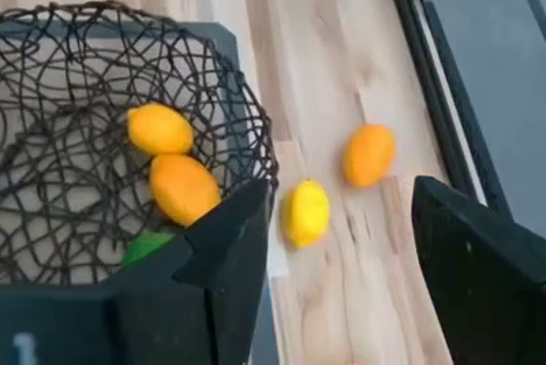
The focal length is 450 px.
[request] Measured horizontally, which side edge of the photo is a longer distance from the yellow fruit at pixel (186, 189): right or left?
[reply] Right
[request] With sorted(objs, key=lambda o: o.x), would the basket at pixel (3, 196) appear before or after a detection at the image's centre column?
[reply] Before
